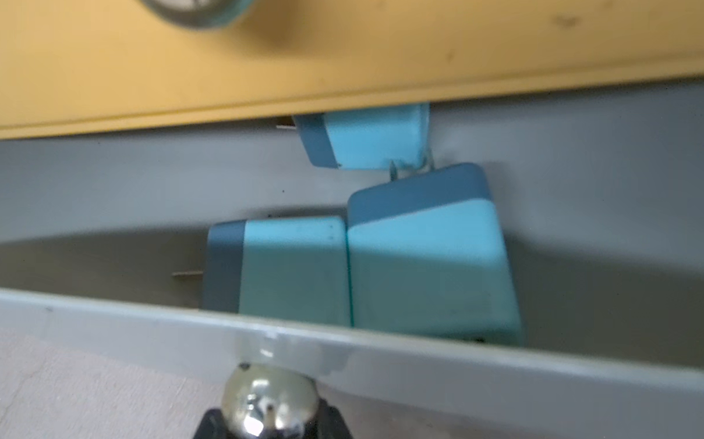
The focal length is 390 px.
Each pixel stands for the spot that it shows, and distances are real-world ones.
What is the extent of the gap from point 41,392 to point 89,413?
30mm

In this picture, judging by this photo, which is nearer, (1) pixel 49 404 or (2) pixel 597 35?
(2) pixel 597 35

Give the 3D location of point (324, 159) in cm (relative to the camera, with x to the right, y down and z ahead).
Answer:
(-1.1, -2.0, 14.0)

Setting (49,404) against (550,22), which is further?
(49,404)

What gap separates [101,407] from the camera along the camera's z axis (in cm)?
15.1

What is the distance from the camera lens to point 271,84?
0.231 feet

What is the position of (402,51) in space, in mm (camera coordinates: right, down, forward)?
(7, -25, 65)

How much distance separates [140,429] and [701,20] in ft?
0.611

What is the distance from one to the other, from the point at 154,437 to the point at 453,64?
0.160 m

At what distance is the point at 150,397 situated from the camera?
0.151 meters

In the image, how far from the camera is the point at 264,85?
0.071m

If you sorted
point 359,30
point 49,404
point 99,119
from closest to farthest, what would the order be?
point 359,30
point 99,119
point 49,404

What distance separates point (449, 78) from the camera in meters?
0.069

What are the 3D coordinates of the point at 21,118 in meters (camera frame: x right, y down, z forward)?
(-0.088, -0.025, 0.088)

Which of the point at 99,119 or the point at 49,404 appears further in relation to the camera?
the point at 49,404

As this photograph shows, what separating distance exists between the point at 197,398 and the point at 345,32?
14.3 centimetres

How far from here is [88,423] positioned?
5.82 inches

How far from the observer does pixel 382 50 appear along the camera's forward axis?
0.064m

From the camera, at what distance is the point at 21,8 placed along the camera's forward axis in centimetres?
6.3

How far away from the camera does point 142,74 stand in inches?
2.81

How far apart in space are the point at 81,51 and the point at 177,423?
0.133 meters

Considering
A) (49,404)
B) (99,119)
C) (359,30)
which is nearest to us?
(359,30)

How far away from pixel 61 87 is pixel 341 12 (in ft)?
0.218
